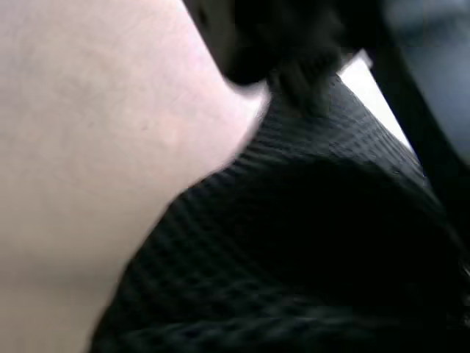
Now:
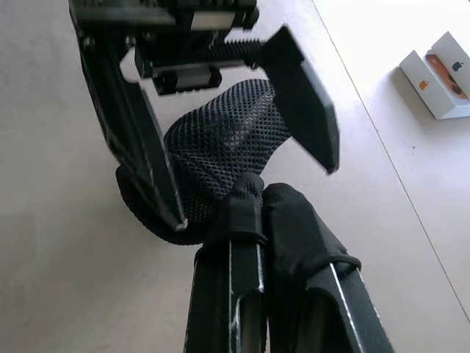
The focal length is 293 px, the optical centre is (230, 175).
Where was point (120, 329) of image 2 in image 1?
out of view
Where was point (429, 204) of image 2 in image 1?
out of view
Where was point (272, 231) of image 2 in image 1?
on the gripper
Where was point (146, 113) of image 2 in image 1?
moved
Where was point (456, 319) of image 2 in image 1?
out of view
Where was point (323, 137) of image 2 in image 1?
moved
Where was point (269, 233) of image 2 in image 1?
on the gripper
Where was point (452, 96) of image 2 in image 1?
out of view
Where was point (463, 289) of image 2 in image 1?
out of view
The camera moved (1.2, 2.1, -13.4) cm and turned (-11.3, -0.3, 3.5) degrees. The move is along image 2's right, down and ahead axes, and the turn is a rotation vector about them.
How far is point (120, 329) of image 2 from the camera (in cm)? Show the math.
Match in image 1: out of view, so can't triangulate
Depth by eye ≈ 15.3 cm
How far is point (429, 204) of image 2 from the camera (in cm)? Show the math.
Match in image 1: out of view, so can't triangulate
Depth by eye ≈ 28.1 cm
